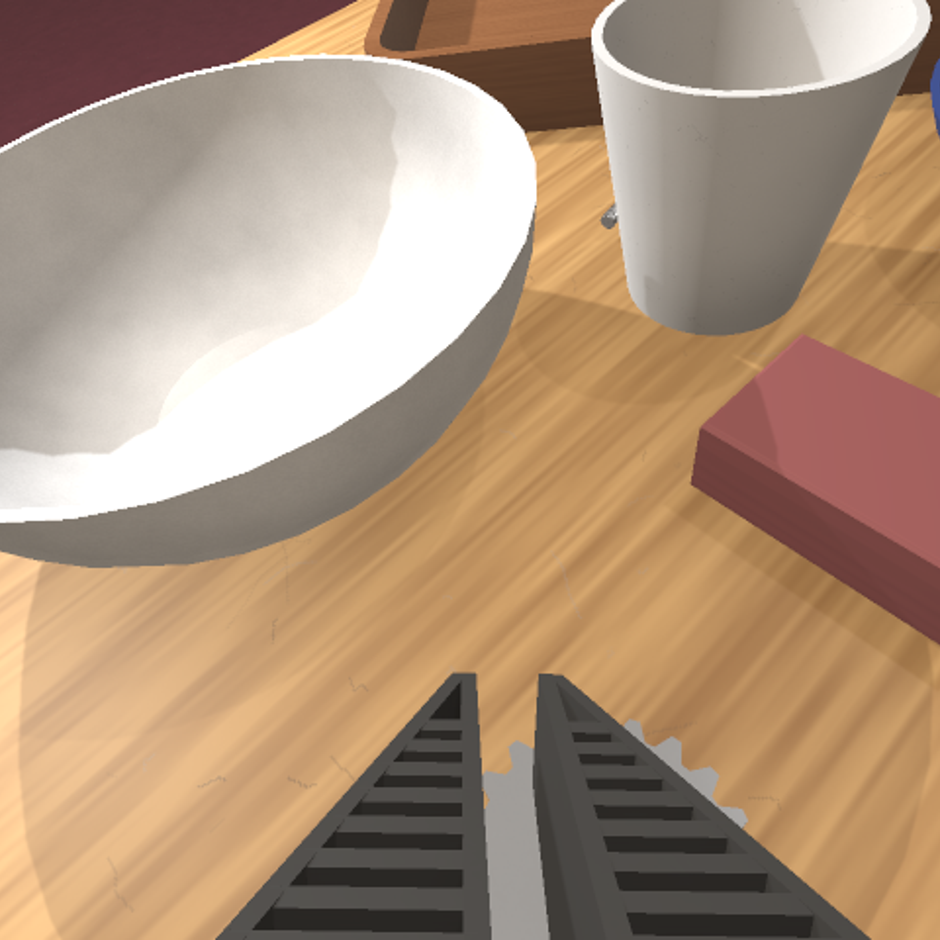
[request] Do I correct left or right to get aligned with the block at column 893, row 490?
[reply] right
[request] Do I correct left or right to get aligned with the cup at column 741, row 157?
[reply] right
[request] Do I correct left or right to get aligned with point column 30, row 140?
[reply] left
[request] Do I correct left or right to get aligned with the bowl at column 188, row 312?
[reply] left
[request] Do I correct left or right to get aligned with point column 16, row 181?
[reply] left
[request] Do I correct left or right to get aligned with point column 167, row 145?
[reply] left
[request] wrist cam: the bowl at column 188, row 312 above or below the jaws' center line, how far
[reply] up 0.039 m
